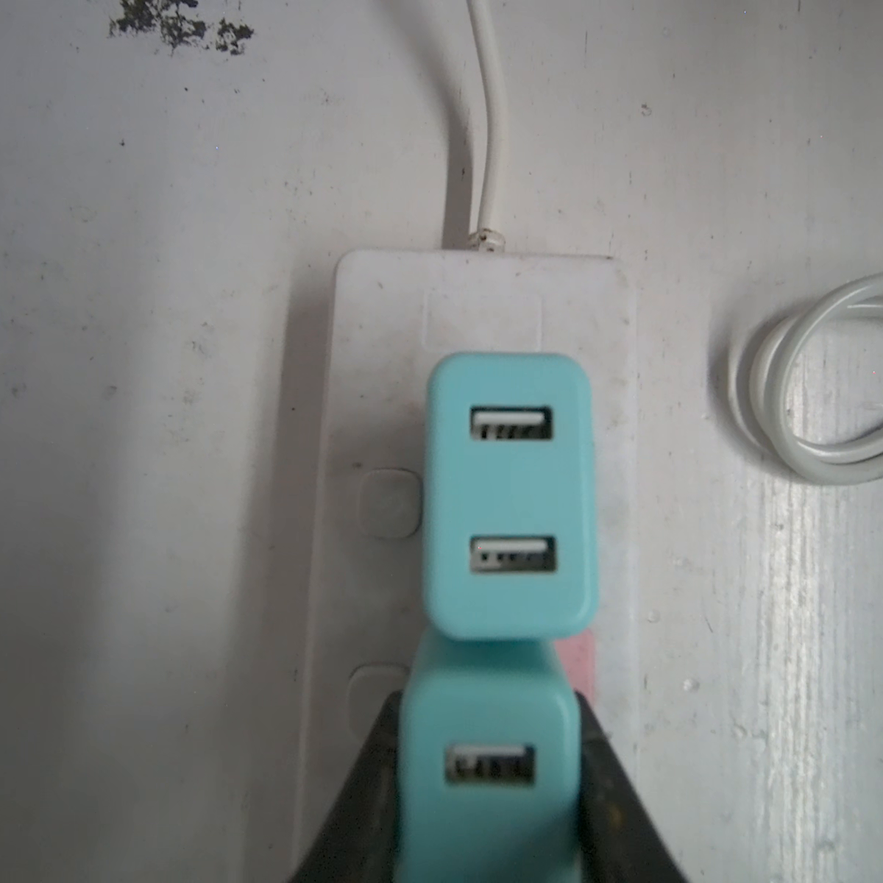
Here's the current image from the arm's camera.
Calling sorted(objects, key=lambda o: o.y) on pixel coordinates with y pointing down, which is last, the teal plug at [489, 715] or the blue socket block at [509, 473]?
the teal plug
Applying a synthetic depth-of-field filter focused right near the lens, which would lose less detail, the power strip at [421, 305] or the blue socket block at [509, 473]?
the blue socket block
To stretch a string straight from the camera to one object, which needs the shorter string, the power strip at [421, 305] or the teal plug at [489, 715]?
the teal plug
